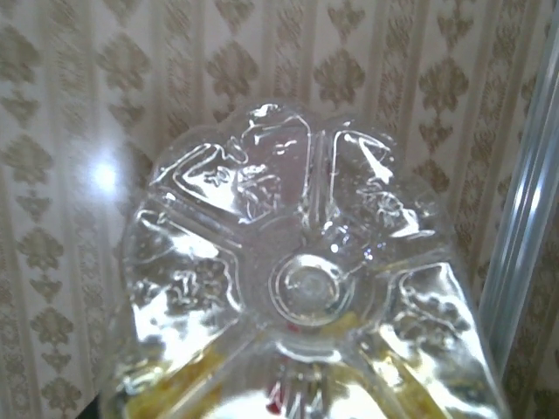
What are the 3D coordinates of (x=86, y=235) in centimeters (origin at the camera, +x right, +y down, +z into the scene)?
(-29.1, 3.9, 50.5)

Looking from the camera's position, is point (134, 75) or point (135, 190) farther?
point (135, 190)

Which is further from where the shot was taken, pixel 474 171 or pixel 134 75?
pixel 474 171

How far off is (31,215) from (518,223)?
71.1 cm

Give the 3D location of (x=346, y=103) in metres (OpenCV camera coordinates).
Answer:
(0.087, -0.143, 0.459)

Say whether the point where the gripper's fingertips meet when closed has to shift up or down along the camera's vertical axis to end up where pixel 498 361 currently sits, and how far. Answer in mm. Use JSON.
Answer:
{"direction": "down", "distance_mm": 206}

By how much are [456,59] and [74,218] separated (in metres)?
0.58

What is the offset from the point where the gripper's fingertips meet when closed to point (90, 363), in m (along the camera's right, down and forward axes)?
(-0.324, 0.224, 0.474)

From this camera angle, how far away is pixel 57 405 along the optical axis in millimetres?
589

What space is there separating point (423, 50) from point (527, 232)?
0.971ft

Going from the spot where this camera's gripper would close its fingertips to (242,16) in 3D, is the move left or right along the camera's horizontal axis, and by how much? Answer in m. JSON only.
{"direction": "left", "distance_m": 0.051}

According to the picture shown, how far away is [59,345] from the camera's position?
557mm

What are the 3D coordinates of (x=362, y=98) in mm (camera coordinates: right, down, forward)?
(108, -149, 458)

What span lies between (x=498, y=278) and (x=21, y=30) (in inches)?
29.34

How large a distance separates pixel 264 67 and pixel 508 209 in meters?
0.41

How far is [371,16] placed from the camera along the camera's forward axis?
43.0cm

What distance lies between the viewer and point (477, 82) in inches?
17.89

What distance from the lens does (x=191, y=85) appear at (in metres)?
0.45

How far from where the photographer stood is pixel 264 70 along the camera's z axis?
446 millimetres

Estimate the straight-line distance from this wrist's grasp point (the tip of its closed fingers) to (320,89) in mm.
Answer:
413

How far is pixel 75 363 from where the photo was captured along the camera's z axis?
1.860ft

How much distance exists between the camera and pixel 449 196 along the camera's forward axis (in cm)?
49.8

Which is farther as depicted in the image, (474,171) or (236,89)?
(474,171)

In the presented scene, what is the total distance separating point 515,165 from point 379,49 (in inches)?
10.22

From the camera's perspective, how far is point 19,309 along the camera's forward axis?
53.7 cm

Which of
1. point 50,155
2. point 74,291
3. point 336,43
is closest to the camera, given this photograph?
point 336,43

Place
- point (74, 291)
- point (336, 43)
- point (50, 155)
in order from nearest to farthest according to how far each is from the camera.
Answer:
point (336, 43) → point (50, 155) → point (74, 291)
